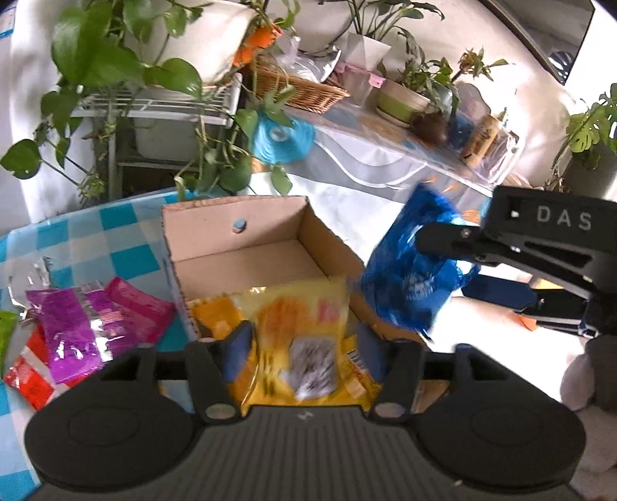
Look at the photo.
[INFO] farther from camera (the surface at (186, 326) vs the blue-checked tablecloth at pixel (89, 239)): The blue-checked tablecloth at pixel (89, 239)
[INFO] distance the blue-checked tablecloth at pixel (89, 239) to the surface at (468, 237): 0.42 meters
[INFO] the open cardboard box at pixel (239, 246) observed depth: 0.35 meters
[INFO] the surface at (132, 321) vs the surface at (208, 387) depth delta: 0.17 meters
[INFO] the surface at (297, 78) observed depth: 0.42 meters
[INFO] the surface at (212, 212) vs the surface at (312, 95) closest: The surface at (212, 212)
